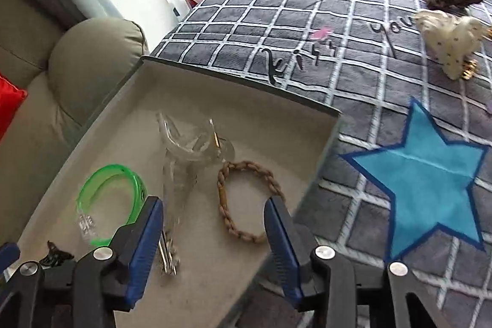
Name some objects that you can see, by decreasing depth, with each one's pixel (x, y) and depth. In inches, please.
- green bracelet: [106, 175], 9.0 in
- brown braided bracelet: [273, 186], 6.8 in

